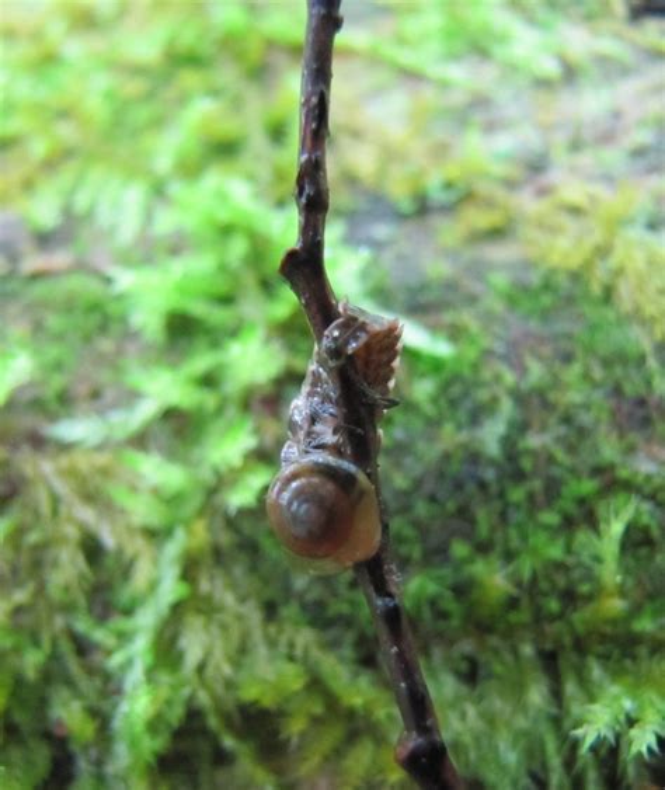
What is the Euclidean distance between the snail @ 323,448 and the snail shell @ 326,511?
7 millimeters

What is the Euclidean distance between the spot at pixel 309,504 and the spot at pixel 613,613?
33 millimeters

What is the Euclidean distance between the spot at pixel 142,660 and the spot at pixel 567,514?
38 millimeters

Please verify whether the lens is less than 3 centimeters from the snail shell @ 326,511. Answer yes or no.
no

